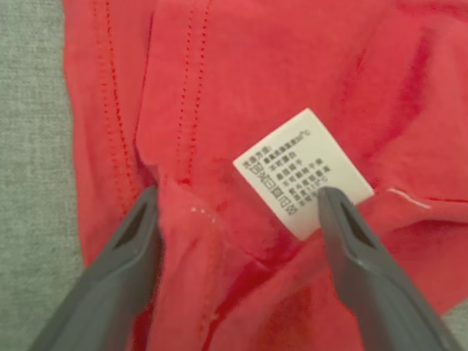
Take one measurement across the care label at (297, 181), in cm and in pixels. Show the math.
Physical span ~ 2.7 cm
Opposite edges: (267, 205), (341, 148)
Span in the image = sqrt((341 - 267)**2 + (205 - 148)**2) = 93 px
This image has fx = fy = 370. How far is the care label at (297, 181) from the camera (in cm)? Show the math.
Distance from the camera = focal length * physical span / span in the image = 370 * 2.7 / 93 = 10.7 cm
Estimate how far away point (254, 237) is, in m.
0.114
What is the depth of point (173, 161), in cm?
11.2
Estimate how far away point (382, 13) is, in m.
0.151
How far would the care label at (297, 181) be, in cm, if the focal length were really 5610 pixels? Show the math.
Distance from the camera = focal length * physical span / span in the image = 5610 * 2.7 / 93 = 162.9 cm
